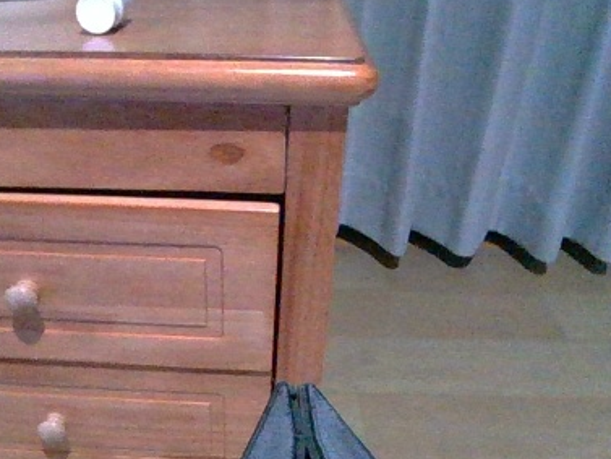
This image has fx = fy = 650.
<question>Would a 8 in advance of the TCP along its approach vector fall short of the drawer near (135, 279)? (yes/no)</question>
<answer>Yes.</answer>
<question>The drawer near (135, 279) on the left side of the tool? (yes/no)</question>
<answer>Yes.</answer>
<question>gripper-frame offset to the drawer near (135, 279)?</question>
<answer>3.4 in to the left, 7.3 in down and 13.3 in forward.</answer>
